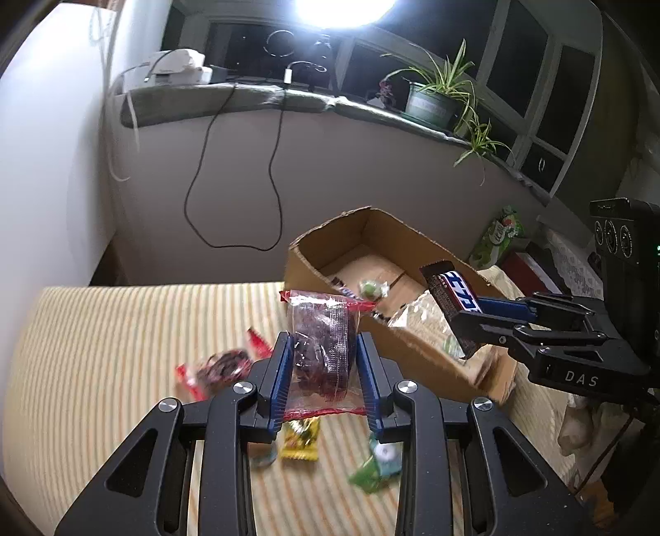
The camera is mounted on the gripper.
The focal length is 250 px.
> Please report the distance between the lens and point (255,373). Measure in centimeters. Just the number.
9.0
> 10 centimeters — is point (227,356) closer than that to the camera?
No
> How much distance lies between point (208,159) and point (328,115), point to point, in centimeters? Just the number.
25.1
